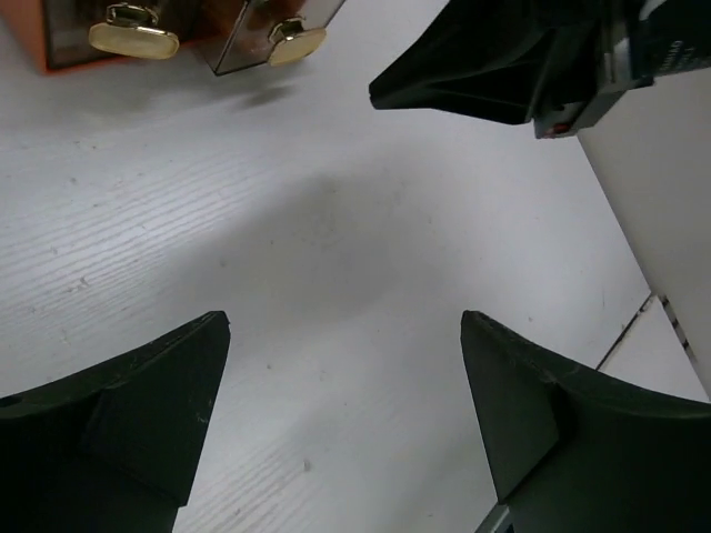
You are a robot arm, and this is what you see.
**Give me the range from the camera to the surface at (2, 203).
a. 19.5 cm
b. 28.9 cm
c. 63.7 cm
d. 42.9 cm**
a

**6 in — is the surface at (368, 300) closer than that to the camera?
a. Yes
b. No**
b

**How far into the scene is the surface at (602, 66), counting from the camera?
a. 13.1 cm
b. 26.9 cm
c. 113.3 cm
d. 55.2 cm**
a

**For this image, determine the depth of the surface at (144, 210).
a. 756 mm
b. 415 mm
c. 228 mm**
c

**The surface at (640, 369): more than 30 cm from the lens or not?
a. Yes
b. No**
a

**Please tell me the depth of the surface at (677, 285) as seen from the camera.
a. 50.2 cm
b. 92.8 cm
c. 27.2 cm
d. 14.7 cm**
a

